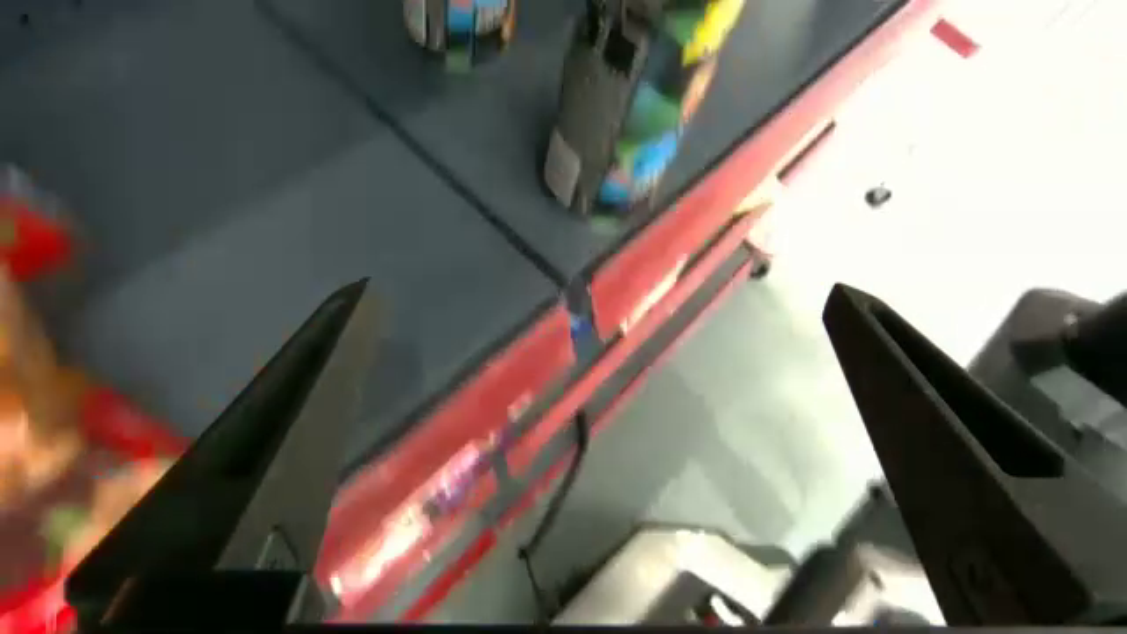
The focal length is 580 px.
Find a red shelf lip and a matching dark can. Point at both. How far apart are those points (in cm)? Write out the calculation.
Red shelf lip: at (631, 273), depth ≈ 33.1 cm
Matching dark can: at (643, 55), depth ≈ 23.1 cm
Difference in the image plane ≈ 7.8 cm
Depth difference = 33.1 − 23.1 = 10.0 cm
Total distance = √(difference in the image plane² + depth difference²) = √(7.8² + 10.0²) = 12.7 cm
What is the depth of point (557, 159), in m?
0.300
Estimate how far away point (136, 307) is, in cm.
26.0
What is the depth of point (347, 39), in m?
0.353
